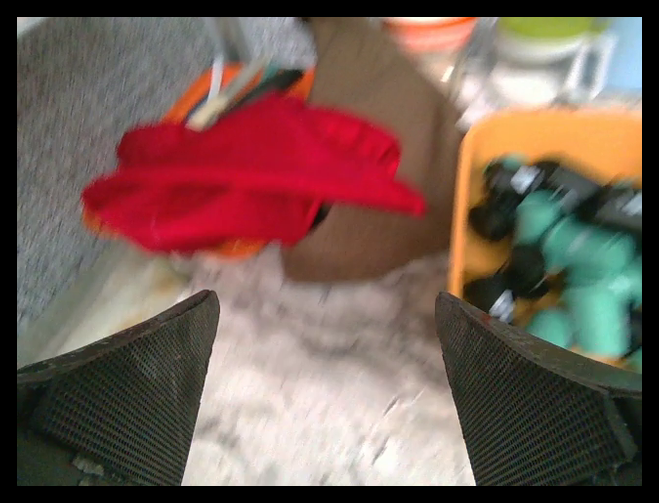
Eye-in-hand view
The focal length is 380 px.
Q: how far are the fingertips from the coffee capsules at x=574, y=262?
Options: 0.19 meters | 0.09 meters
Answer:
0.19 meters
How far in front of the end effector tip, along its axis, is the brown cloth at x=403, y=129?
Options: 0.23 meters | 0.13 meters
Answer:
0.23 meters
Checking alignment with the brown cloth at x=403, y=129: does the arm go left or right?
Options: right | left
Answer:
right
